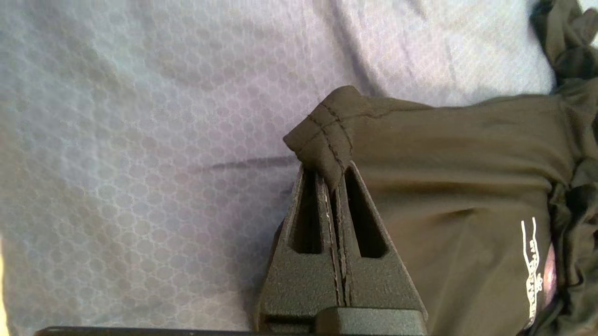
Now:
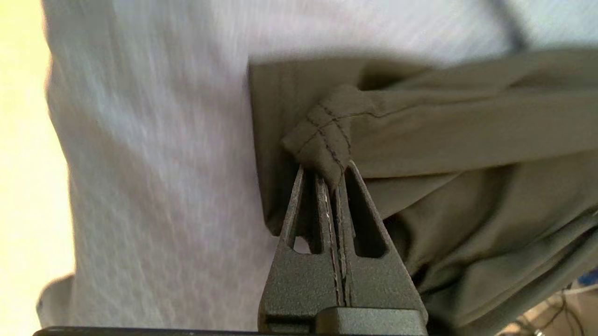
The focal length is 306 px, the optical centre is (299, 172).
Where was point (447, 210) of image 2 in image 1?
out of view
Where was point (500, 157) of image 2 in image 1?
out of view
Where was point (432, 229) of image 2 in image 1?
out of view
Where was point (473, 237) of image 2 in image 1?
out of view
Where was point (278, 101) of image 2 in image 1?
out of view
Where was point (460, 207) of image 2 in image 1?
out of view
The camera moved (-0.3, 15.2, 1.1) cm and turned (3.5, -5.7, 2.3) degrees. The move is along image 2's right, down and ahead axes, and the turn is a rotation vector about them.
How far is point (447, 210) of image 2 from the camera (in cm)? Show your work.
In image 1: out of view, so can't triangulate
Depth ≈ 17.9 cm
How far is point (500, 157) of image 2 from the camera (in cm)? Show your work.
In image 1: out of view, so can't triangulate
Depth ≈ 18.8 cm
